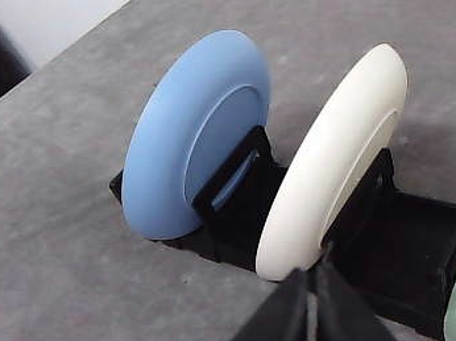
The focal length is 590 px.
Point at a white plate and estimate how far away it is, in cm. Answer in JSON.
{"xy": [356, 123], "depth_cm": 33.6}
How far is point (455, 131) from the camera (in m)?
0.59
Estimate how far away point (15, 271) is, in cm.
61.8
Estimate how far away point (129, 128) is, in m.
0.76
